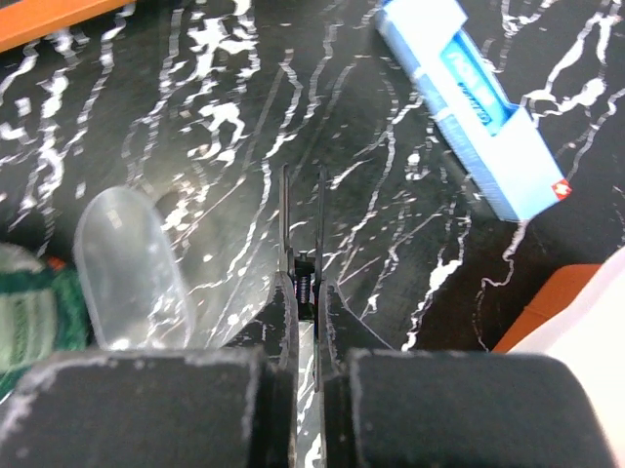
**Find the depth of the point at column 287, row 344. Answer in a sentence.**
I'd estimate 8.5 cm.

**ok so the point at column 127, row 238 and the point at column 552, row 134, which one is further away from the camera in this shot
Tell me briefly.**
Looks like the point at column 552, row 134.

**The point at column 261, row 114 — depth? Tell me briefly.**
Roughly 26.6 cm from the viewpoint.

